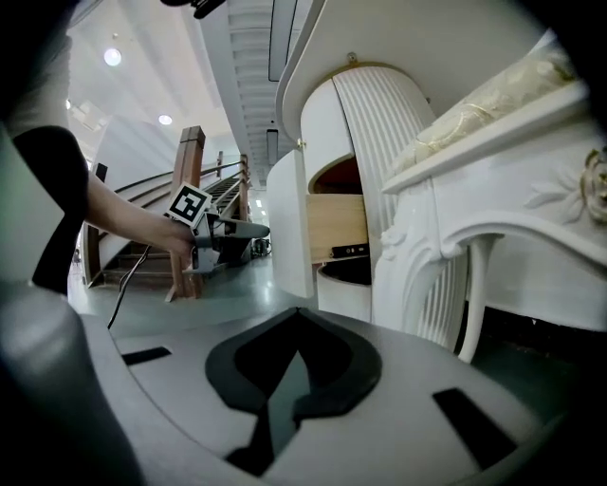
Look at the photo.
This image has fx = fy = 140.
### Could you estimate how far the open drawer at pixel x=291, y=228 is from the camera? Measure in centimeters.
Roughly 22.0 cm

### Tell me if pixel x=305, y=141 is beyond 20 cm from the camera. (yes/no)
Yes

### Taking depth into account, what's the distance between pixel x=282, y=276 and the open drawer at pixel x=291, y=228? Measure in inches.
Roughly 3.8 in

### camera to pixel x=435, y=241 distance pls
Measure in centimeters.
Roughly 8.5 cm

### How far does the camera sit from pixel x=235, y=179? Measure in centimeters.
Roughly 272.0 cm

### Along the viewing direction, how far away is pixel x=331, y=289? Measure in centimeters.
Roughly 29.2 cm

